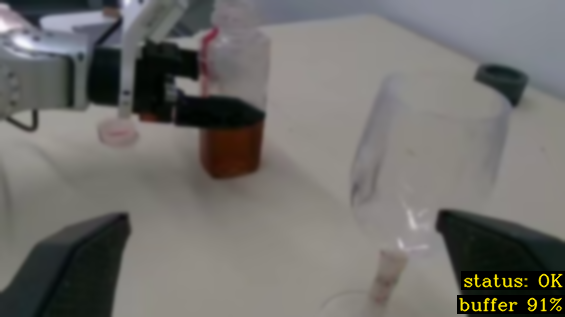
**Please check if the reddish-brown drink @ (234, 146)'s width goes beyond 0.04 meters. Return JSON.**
{"result": true}

